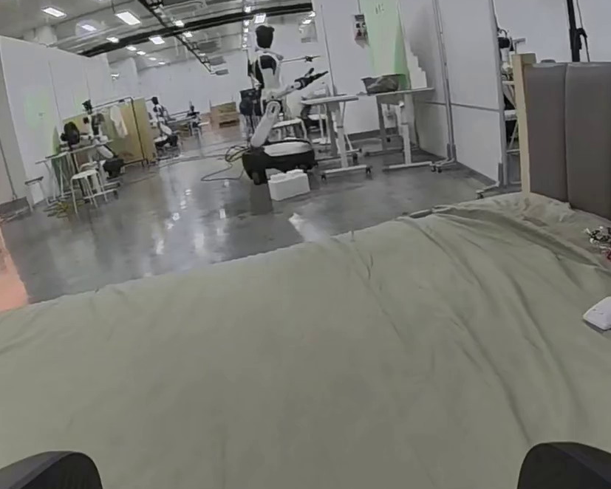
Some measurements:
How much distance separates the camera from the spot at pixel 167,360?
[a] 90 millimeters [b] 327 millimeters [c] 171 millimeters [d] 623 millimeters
[d] 623 millimeters
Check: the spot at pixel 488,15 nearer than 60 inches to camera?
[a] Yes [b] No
[b] No
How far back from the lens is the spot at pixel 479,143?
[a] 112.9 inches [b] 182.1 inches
[a] 112.9 inches
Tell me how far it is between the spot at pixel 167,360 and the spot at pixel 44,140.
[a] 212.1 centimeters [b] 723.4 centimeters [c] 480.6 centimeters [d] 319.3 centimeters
[b] 723.4 centimeters
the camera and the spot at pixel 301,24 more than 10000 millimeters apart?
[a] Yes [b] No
[b] No
